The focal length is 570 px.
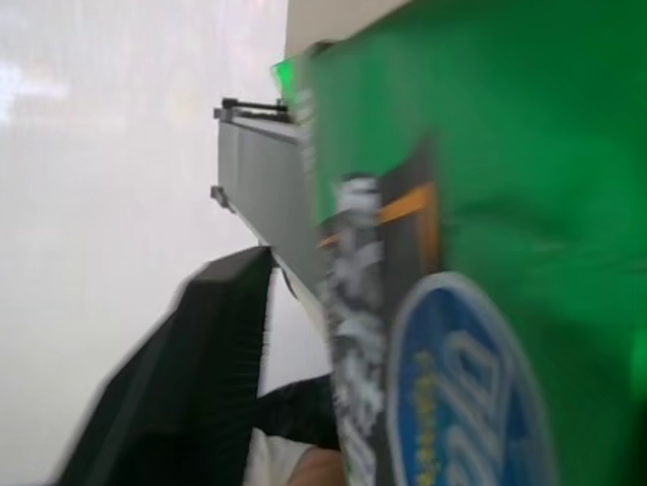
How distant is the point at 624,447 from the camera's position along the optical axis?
5.4 centimetres

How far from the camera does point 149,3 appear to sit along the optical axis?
77.3 cm

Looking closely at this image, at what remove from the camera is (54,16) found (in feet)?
2.479

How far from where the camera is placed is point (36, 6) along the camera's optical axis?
0.745 meters

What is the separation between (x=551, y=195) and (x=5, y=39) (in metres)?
0.873

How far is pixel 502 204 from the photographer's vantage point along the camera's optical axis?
2.52 inches

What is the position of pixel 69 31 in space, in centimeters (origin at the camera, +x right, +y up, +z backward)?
(-34.9, 29.2, -76.9)

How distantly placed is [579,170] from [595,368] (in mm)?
20

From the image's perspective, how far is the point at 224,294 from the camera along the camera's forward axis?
0.084 meters

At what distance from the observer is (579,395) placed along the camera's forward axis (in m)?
0.058

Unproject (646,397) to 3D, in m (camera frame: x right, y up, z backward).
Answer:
(0.030, -0.015, -0.052)

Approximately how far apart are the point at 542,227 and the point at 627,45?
0.81 inches

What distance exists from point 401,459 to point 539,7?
0.073 metres

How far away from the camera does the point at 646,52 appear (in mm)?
54

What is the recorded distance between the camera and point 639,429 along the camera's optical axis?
2.07 inches

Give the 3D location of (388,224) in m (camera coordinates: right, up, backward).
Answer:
(0.010, 0.003, -0.089)
